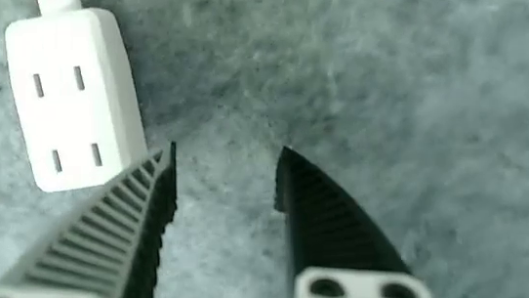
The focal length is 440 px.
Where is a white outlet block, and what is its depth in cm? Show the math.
Position in the image: (74, 99)
Endpoints: (14, 101), (131, 74)
Size in pixels = sqrt((131 - 14)^2 + (101 - 74)^2) = 120 px
Actual size: about 3.3 cm
Depth = focal length * actual size / size in pixels = 440 * 3.3 / 120 = 12.1 cm
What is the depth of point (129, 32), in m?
0.137
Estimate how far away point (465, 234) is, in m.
0.131
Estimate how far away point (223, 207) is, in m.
0.141
